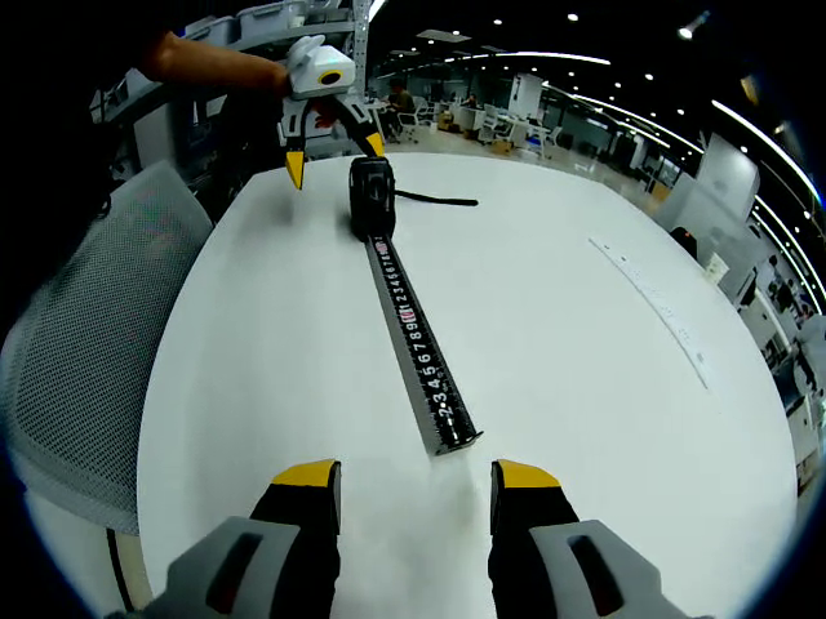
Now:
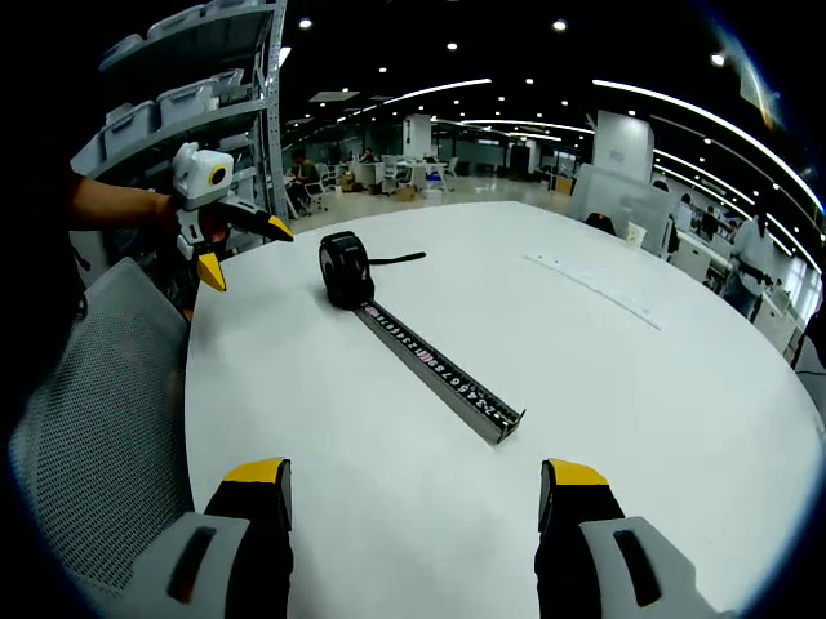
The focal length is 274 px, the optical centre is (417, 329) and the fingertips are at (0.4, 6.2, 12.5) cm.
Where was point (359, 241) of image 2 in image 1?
[390, 170]
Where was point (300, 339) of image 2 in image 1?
[300, 260]
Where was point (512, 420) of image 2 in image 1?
[465, 435]
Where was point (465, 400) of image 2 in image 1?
[421, 387]
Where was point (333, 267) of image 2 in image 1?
[356, 193]
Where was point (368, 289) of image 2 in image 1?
[388, 223]
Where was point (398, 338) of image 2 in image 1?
[390, 285]
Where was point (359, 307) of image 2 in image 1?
[370, 240]
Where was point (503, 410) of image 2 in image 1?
[461, 419]
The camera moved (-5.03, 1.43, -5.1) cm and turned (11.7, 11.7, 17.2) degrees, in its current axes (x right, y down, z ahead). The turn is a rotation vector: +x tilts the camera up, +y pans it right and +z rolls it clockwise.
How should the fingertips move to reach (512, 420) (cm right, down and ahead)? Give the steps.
In image 1: (465, 435)
Lens distortion: small
Corrected for the turn = (465, 435) rotated by (-11.7, -11.7, -17.2) degrees = (451, 488)
Disparity in y = 488 - 420 = 68 px
Pixels from centre = 488 - 329 = 159 px
Depth = (focal length * move down - pixels from centre * move ahead) / disparity = (274 * 1.43 - 159 * (-5.1)) / 68 = (391.82 - (-810.9)) / 68 = 1202.72 / 68 = 17.7 cm
Right of the camera ~ 6.6 cm
Down from the camera ~ 6.4 cm
Offset = (right, down, depth) - fingertips = (6.6, 6.4, 17.7) - (0.4, 6.2, 12.5) = (6.2, 0.2, 5.2) cm
Between the fingers? no
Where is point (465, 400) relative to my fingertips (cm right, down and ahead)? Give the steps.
In image 1: (421, 387)
Lens distortion: small
Corrected for the turn = (421, 387) rotated by (-11.7, -11.7, -17.2) degrees = (391, 454)
Disparity in x = 391 - 465 = -74 px
Pixels from centre = 391 - 417 = -26 px
Depth = (focal length * move right - pixels from centre * move ahead) / disparity = (274 * (-5.03) - (-26) * (-5.1)) / (-74) = (-1378.22 - 132.6) / (-74) = -1510.82 / (-74) = 20.4 cm
Right of the camera ~ 3.7 cm
Down from the camera ~ 5.5 cm
Offset = (right, down, depth) - fingertips = (3.7, 5.5, 20.4) - (0.4, 6.2, 12.5) = (3.3, -0.7, 7.9) cm
Between the fingers? no
